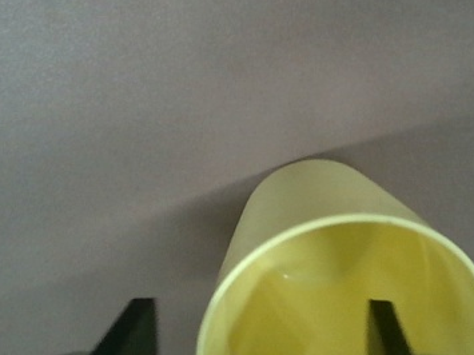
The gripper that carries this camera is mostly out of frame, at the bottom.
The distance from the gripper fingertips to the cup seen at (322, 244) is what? About 5.4 cm.
